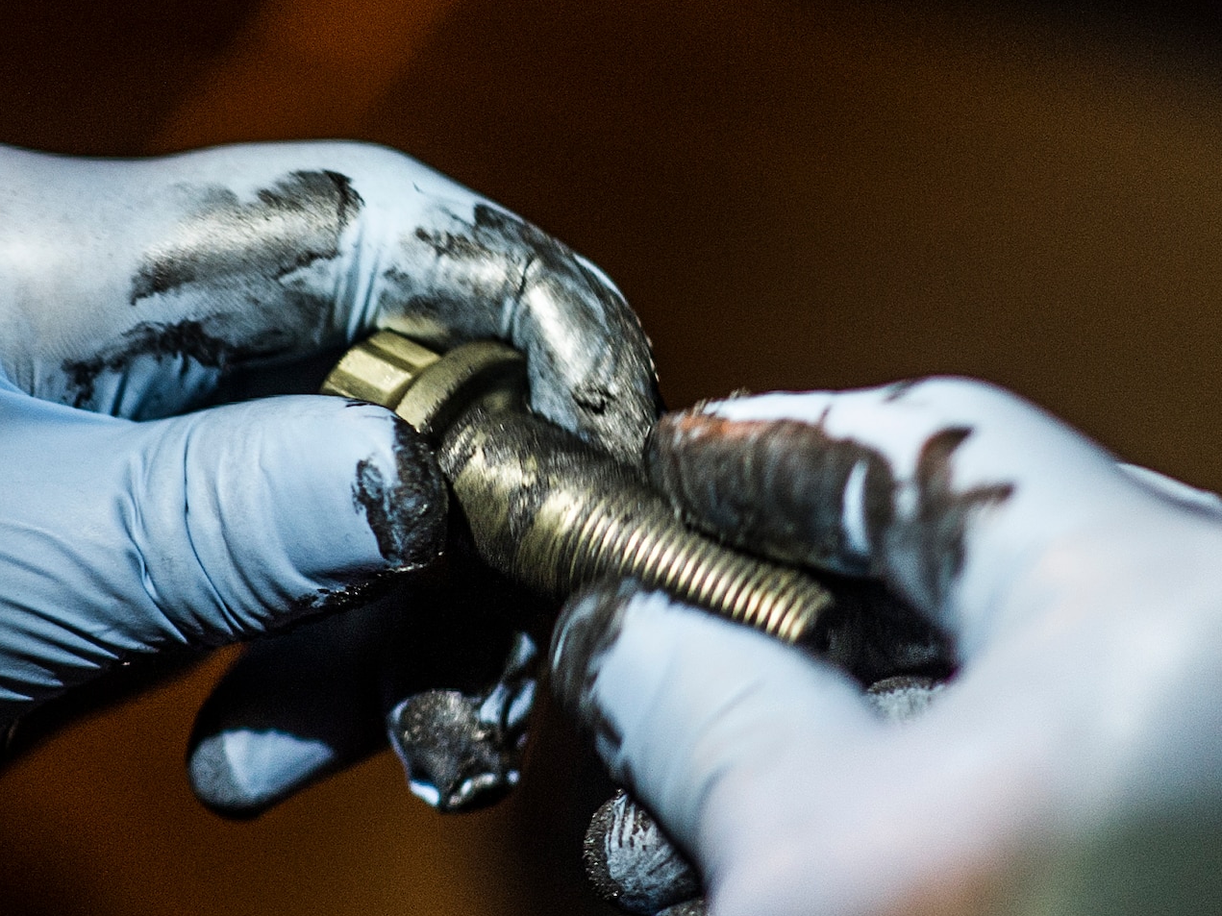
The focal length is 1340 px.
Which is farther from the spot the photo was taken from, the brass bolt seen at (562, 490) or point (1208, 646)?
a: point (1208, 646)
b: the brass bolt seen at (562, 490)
b: the brass bolt seen at (562, 490)
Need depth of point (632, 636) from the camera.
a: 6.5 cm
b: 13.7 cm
b: 13.7 cm
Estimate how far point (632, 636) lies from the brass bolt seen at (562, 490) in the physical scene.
1.7 cm
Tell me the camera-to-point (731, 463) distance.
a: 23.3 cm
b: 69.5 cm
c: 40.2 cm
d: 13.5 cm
d: 13.5 cm
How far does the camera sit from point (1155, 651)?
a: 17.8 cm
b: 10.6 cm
b: 10.6 cm
